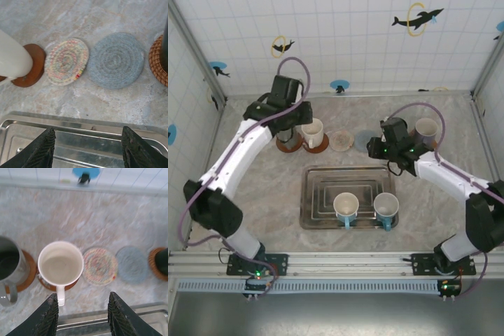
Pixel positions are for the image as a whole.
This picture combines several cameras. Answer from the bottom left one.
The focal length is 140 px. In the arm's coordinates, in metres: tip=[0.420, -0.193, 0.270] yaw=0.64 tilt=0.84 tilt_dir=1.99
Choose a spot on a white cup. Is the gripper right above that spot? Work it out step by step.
White cup: at (60, 264)
Spot straight below the gripper: (62, 300)
Offset right in the picture ≈ -0.001 m
Offset up in the picture ≈ 0.086 m
Picture right, in the arm's axes = (cos(yaw), sin(yaw)) = (cos(0.64), sin(0.64)) = (0.802, 0.597)
Picture up, in the arm's axes = (-sin(yaw), cos(yaw)) = (-0.597, 0.802)
Move = offset right × picture right + offset up × picture up = -0.001 × (0.802, 0.597) + 0.086 × (-0.597, 0.802) = (-0.052, 0.068) m
Target = tip + move = (0.420, -0.193) + (-0.052, 0.068) = (0.368, -0.125) m
Length of the move = √((-0.052)² + 0.068²) = 0.086 m
Lined up (within 0.02 m)? 0.086 ≥ 0.02, so no
